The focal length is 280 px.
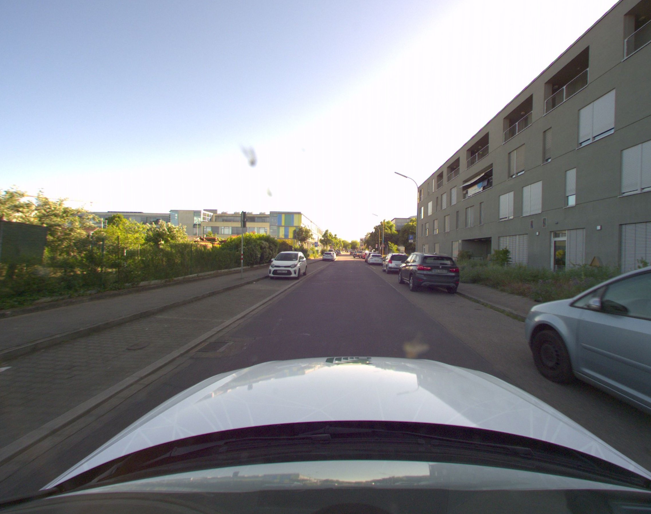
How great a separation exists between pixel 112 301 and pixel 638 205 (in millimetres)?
22038

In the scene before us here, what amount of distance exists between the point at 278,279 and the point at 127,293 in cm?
757

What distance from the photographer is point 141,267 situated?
9.60 metres

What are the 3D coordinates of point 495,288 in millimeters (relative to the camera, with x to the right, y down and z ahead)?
(7238, 1317, 11402)

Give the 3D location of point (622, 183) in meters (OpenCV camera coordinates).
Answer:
(15.92, -3.90, 13.73)

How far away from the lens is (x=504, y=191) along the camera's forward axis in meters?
25.0

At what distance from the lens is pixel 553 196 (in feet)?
61.1

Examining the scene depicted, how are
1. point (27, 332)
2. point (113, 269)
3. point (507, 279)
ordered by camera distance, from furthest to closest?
point (507, 279) → point (113, 269) → point (27, 332)

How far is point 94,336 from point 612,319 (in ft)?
24.3

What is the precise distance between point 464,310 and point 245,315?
19.4ft

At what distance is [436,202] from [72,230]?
1783 inches

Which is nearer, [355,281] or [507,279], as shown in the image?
[507,279]

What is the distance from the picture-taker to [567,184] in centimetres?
1742

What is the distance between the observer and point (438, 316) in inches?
263

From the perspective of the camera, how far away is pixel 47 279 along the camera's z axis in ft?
21.3

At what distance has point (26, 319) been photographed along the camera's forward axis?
5622 millimetres

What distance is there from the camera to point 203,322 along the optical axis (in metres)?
6.34

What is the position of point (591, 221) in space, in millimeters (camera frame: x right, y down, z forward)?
(15963, -2078, 15546)

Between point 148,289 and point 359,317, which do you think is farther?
point 148,289

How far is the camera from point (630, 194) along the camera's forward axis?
13196mm

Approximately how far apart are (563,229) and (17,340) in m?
24.8

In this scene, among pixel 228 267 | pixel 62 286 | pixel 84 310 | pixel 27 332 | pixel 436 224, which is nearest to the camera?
pixel 27 332
